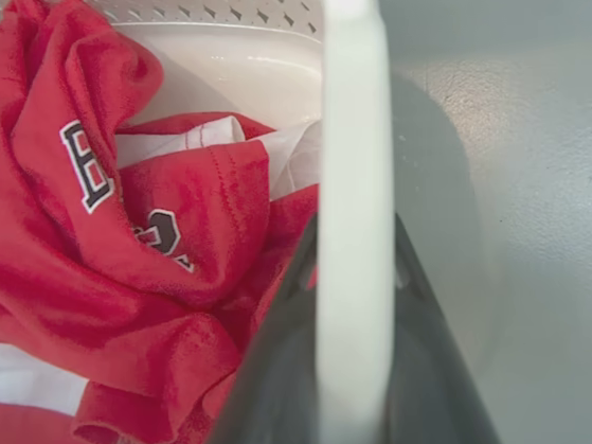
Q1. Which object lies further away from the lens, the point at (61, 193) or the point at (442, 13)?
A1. The point at (442, 13)

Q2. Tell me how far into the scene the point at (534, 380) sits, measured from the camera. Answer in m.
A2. 0.195 m

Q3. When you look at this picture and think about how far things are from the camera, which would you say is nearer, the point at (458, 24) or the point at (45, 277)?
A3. The point at (45, 277)

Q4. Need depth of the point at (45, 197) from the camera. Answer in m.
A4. 0.166 m

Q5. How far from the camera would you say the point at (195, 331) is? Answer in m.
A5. 0.152 m

